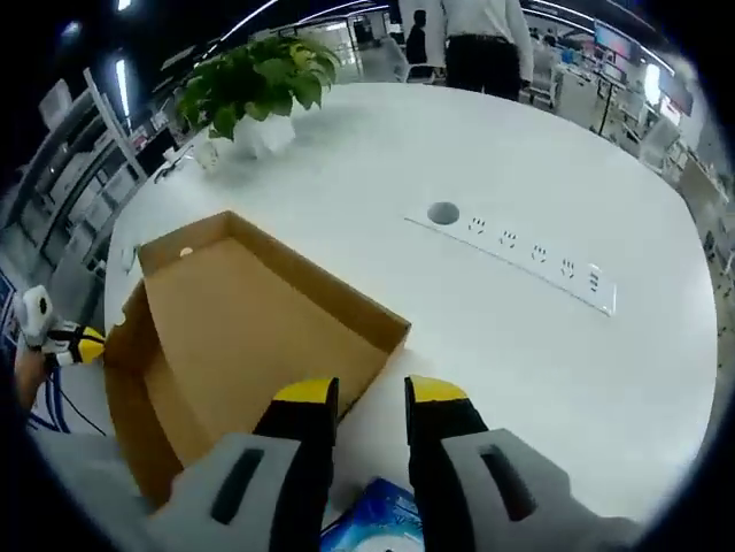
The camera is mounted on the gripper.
So how far away from us is the socket strip at pixel (523, 260) in this picture? I need it in cm. Reply in plain English.

That's 23.1 cm.

Estimate the distance from the camera to the round port at pixel (442, 214). I need it in cm. Reply in plain English.

The depth is 28.7 cm.

How much farther than the spot at pixel (185, 357) is the spot at pixel (455, 150) from the camera? I need it in cm. Reply in plain English.

20.4 cm behind.

Distance of the spot at pixel (420, 351) from the lens? I need it in cm. Reply in plain English.

Roughly 20.5 cm from the viewpoint.

